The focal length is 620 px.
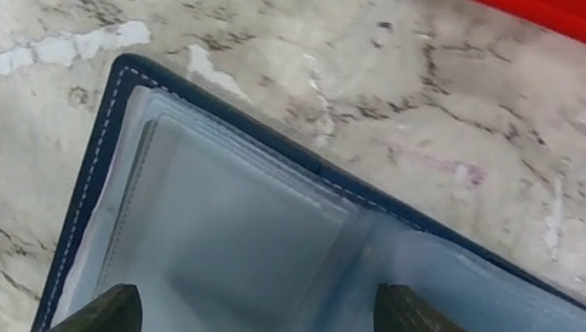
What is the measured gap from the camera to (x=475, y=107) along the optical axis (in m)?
0.136

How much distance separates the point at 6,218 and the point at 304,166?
0.100 m

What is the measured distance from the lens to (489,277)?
0.469ft

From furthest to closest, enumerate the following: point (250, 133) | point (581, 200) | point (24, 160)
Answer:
point (24, 160), point (250, 133), point (581, 200)

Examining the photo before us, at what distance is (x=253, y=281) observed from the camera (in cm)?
16.1

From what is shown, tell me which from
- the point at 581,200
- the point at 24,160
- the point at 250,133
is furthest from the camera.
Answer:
the point at 24,160

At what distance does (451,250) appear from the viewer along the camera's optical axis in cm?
14.5

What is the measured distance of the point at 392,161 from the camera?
14.6 centimetres

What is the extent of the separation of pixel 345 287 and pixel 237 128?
4.8 centimetres

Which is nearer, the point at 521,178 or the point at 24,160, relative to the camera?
the point at 521,178

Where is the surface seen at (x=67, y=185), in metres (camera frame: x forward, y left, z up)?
(0.178, 0.065, -0.006)

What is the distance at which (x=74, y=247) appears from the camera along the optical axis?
0.183 m

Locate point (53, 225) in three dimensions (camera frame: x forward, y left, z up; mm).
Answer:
(184, 72, -18)

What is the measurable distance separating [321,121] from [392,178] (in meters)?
0.022

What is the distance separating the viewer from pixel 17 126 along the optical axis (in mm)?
177

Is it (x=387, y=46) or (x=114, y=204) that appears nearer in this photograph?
(x=387, y=46)

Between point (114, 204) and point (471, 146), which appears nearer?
point (471, 146)

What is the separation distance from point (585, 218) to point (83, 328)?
10.7 cm

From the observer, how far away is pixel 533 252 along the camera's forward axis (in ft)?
0.462

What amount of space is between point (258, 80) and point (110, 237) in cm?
6.4

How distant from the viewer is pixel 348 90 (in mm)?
144

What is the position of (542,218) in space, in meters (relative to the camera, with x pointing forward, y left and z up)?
(0.138, -0.056, -0.012)
